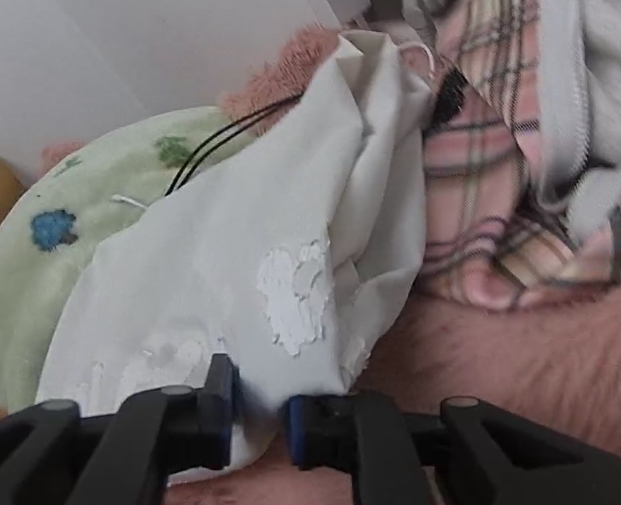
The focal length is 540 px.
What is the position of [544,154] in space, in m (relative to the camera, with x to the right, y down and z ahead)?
(0.082, -0.033, 0.174)

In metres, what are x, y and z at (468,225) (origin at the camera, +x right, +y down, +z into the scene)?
(0.055, -0.009, 0.184)

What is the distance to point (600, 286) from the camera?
0.141m

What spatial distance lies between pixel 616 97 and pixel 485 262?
0.285 feet

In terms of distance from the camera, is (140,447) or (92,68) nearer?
(140,447)

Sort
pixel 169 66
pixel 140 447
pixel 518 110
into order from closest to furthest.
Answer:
1. pixel 140 447
2. pixel 518 110
3. pixel 169 66

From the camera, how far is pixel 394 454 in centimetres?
7.6

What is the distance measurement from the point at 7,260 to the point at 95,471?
44.2 cm

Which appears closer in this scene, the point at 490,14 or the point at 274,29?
the point at 490,14

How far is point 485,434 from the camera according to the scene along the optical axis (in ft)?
0.265

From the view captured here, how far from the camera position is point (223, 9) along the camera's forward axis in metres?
0.610

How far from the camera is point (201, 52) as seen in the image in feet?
2.496

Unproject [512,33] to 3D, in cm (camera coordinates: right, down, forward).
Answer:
(8.8, -9.2, 20.6)

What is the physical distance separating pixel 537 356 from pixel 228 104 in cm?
44.8

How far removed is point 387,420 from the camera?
8.9 cm

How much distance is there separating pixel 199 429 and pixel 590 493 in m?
0.066

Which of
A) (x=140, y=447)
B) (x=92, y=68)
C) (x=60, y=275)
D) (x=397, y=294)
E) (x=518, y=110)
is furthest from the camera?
(x=92, y=68)

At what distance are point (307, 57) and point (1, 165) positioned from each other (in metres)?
0.948

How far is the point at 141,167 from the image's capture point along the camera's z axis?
0.478 meters

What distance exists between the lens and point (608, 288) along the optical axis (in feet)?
0.459

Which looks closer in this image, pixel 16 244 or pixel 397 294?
pixel 397 294

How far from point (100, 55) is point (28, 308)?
0.988 metres

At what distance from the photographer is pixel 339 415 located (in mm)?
98
